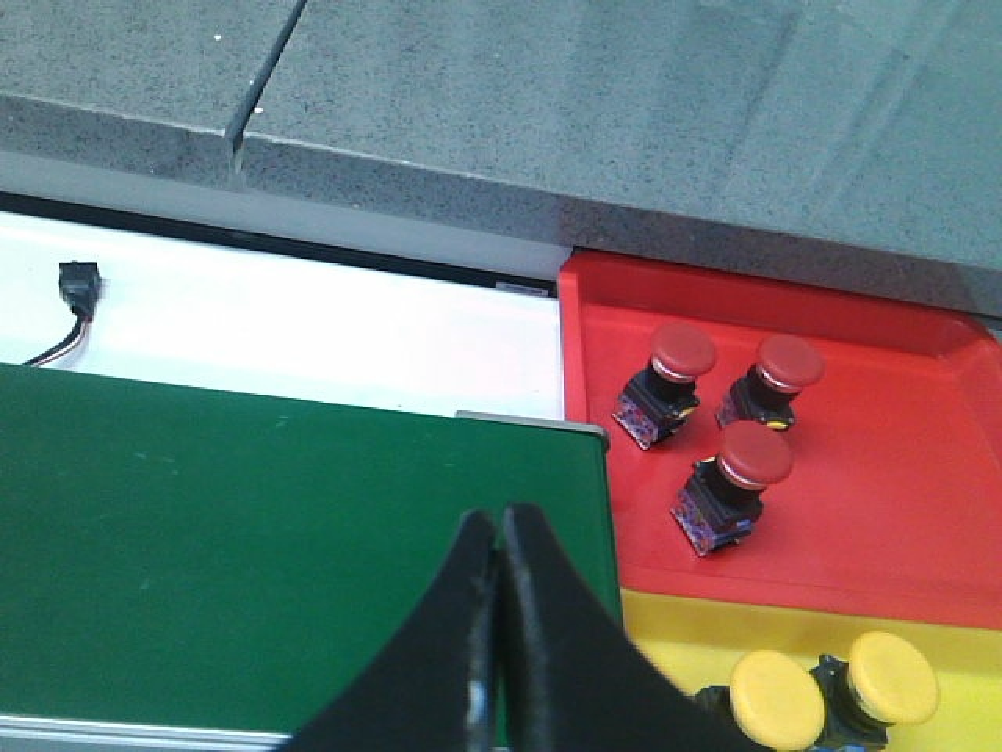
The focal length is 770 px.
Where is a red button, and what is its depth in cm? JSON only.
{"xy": [683, 353], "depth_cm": 42.8}
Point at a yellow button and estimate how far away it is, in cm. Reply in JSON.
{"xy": [777, 705], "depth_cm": 30.2}
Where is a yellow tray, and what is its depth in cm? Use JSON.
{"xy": [694, 638], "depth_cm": 39.2}
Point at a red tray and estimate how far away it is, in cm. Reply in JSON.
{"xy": [882, 525], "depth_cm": 46.8}
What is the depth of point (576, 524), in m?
0.352
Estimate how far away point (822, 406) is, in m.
0.528
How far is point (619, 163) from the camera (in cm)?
51.5
